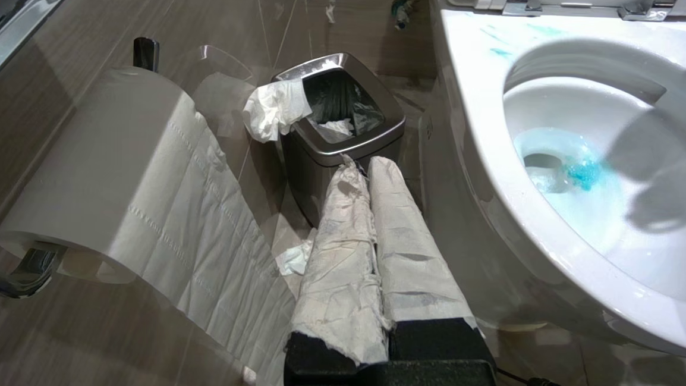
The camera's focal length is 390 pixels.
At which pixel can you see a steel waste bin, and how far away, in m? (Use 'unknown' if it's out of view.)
(310, 158), 0.637 metres
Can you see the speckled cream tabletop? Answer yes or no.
No.
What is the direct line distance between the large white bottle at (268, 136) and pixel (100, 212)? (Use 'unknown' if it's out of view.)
unknown
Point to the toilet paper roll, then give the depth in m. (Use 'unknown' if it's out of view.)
(108, 170), 0.180 metres
